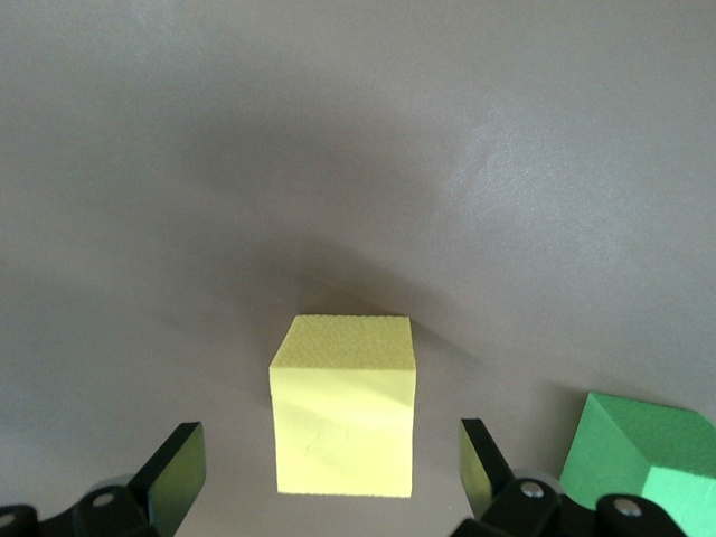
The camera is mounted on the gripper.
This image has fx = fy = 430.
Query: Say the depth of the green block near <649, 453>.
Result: Maybe 190 millimetres.
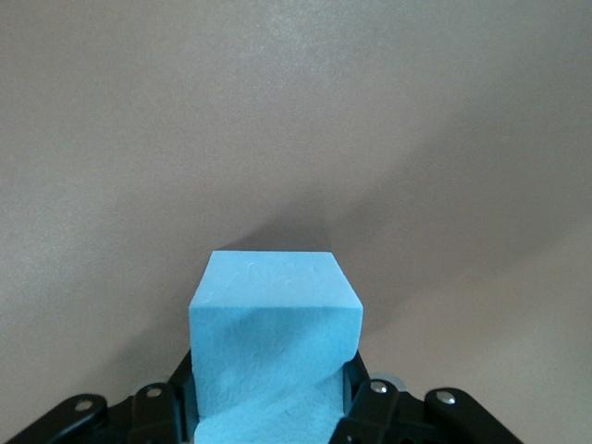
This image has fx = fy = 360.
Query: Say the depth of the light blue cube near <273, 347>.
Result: Maybe 125 millimetres.
